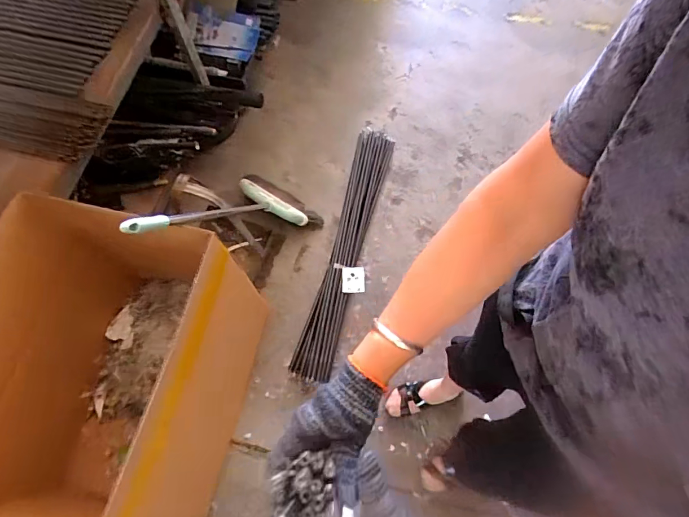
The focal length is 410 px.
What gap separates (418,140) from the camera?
154.9 centimetres

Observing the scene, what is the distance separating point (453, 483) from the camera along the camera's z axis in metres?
1.08

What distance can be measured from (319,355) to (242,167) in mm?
738

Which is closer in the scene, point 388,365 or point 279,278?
point 388,365

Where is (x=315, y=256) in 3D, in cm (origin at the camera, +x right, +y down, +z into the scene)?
(-9.9, -0.7, 141.1)

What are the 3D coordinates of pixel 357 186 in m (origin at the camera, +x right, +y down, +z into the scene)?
(0.047, -0.260, 1.486)

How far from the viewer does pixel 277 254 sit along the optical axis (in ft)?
4.62

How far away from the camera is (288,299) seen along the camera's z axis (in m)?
1.35

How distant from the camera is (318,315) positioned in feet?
4.18

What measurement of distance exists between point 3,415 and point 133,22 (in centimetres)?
115.8

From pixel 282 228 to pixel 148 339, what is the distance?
1.767 ft

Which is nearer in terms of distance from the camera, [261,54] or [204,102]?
[204,102]

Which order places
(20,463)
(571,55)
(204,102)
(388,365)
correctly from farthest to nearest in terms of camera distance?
(571,55), (204,102), (20,463), (388,365)

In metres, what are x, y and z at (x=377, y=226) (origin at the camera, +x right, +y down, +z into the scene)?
(0.115, -0.113, 1.427)

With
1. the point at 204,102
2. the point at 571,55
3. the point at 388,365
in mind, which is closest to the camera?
the point at 388,365

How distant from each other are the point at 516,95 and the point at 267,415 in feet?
4.68

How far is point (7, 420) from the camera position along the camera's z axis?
1109 millimetres

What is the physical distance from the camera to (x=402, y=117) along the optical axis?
160.7cm

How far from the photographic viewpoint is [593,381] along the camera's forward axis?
0.32m

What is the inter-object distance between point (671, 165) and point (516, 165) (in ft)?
0.45

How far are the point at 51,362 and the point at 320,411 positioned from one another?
1.11 metres

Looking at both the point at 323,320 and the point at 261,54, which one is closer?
the point at 323,320

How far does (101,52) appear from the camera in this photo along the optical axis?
122.7 centimetres
